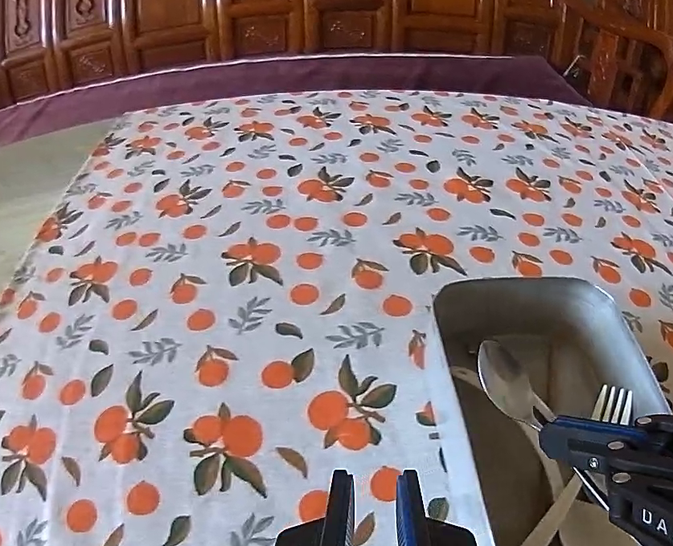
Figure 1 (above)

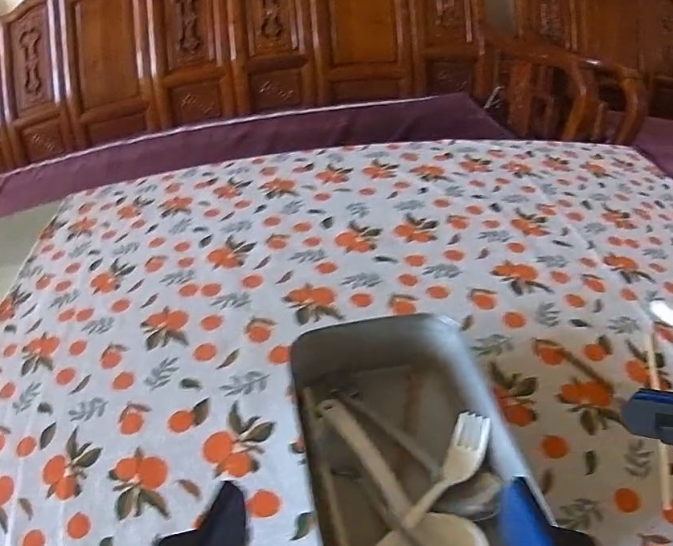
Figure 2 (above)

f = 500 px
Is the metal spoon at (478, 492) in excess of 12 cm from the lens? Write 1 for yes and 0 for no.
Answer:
1
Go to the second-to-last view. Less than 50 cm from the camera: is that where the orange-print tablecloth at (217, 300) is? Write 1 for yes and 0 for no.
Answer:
1
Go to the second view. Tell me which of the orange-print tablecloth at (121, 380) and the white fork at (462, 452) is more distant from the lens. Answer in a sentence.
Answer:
Between the orange-print tablecloth at (121, 380) and the white fork at (462, 452), the more distant from the lens is the orange-print tablecloth.
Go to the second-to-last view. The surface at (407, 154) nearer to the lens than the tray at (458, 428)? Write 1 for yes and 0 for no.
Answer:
0
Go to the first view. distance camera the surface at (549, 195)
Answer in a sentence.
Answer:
The z-distance from the camera to the surface at (549, 195) is 47 cm.
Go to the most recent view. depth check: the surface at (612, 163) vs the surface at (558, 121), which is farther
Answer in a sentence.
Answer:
Of the surface at (612, 163) and the surface at (558, 121), the more distant from the viewpoint is the surface at (558, 121).
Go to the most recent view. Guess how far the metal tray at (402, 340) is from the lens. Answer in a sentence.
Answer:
Along the camera's viewing axis, the metal tray at (402, 340) is 36 cm out.
